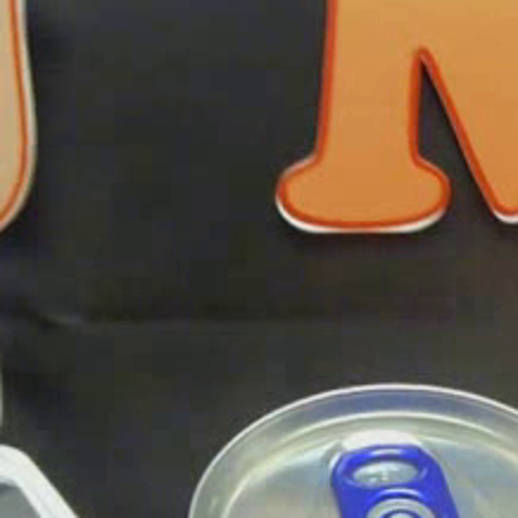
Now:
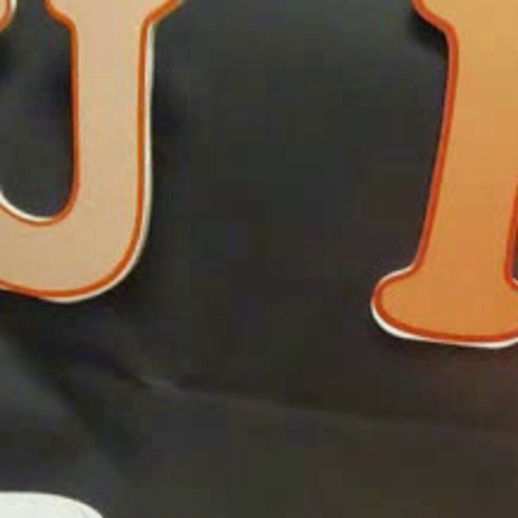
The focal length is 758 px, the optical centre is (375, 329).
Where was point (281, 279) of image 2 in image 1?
[180, 184]
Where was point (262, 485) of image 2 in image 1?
[192, 398]
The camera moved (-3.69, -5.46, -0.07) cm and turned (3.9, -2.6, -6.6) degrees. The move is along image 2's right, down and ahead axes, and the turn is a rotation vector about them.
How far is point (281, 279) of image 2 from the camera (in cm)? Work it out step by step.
Match in image 1: (180, 184)
Lens distortion: too large to triangulate
Depth by eye ≈ 53.7 cm
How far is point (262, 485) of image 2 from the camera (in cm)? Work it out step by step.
Match in image 1: (192, 398)
Lens distortion: too large to triangulate
Depth by eye ≈ 58.3 cm
